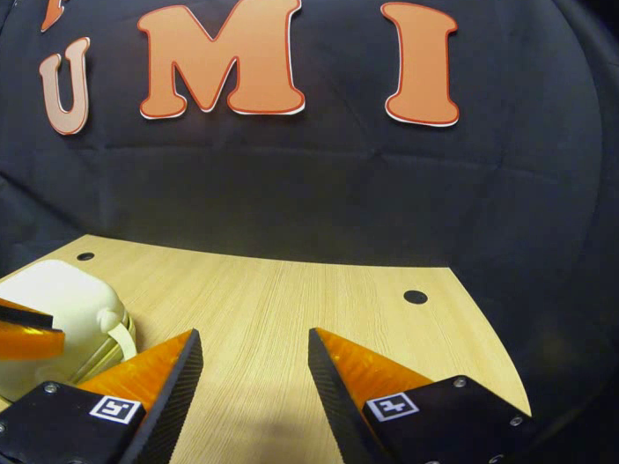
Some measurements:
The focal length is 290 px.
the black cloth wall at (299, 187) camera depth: 58.1 cm.
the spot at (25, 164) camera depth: 55.1 cm.
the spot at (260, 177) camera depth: 57.1 cm.
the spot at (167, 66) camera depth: 44.2 cm.
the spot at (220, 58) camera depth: 43.8 cm.
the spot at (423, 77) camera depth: 44.3 cm.
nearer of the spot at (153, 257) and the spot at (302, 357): The spot at (302, 357).
